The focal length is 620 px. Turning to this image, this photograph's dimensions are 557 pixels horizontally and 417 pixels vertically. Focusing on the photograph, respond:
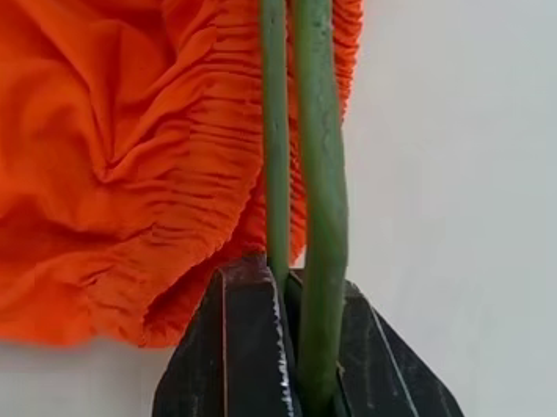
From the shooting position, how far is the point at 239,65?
0.345ft

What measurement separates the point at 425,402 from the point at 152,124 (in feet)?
0.249

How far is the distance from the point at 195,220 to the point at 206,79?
2.5 cm

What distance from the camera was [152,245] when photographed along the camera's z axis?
11.2 centimetres

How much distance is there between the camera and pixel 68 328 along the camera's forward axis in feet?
0.376

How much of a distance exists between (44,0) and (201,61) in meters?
0.047

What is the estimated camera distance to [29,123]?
12.5 cm

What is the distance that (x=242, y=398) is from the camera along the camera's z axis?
0.061m

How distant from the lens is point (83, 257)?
0.385 ft

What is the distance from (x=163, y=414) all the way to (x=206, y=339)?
0.010m

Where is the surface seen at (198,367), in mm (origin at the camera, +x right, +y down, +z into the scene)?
(-9, 17, 65)

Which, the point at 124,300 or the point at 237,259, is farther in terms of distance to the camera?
the point at 124,300

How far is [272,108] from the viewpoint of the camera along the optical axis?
85 millimetres

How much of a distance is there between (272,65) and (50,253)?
0.209 feet

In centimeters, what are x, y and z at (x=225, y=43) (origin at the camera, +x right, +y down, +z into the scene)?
(-0.9, -2.8, 10.8)

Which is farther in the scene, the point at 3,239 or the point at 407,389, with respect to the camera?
the point at 3,239

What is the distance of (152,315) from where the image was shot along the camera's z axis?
4.29 inches

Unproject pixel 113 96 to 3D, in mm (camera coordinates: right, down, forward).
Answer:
(-34, -23, 128)

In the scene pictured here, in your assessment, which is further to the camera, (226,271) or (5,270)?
(5,270)

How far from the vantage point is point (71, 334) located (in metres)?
0.114
